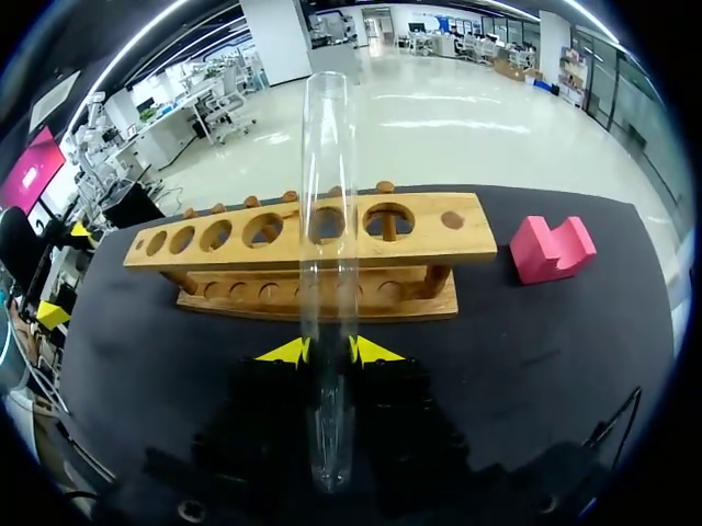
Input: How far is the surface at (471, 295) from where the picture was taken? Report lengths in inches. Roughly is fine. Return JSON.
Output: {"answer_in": 6}
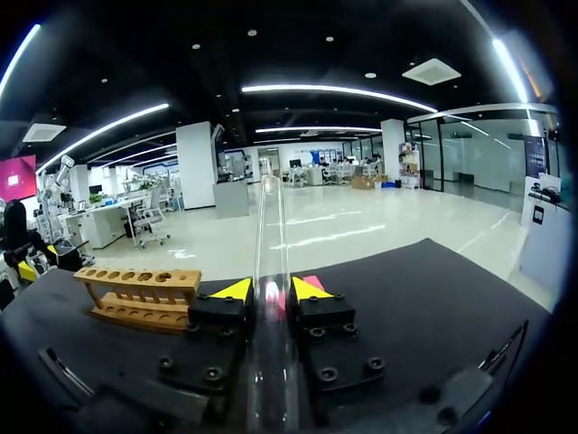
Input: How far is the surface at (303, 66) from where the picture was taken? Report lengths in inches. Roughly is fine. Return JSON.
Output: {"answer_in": 104}
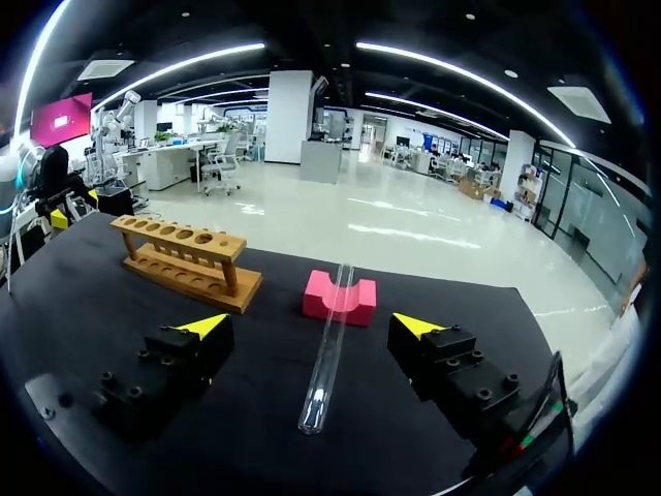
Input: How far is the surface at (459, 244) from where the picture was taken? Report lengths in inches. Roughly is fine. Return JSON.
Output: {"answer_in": 90}
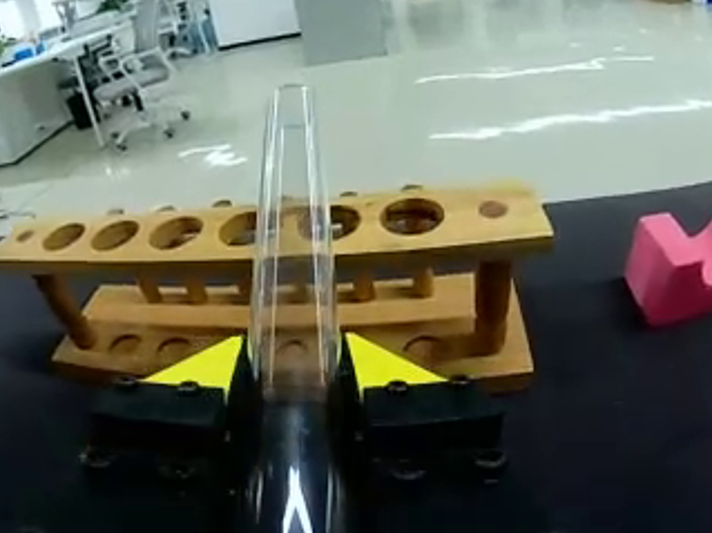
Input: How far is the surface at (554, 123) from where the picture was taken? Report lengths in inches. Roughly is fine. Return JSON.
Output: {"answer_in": 87}
